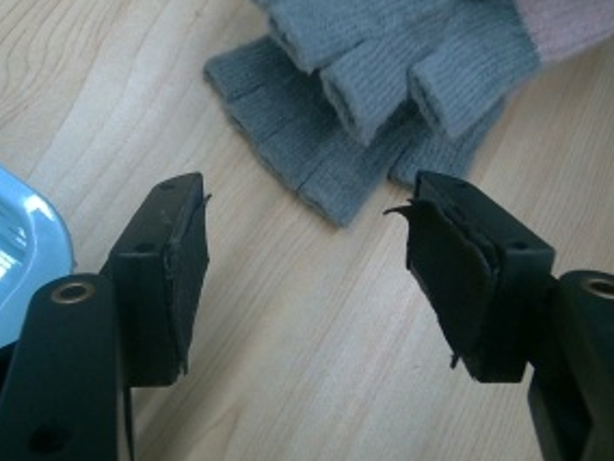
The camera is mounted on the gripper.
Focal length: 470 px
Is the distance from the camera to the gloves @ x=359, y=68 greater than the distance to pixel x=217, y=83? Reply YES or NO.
NO
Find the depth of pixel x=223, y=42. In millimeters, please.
212mm
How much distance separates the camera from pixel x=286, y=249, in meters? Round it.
0.19m
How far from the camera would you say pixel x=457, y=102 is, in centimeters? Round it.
16cm
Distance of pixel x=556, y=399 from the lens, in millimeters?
75mm
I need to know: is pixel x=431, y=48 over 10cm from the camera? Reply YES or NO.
YES
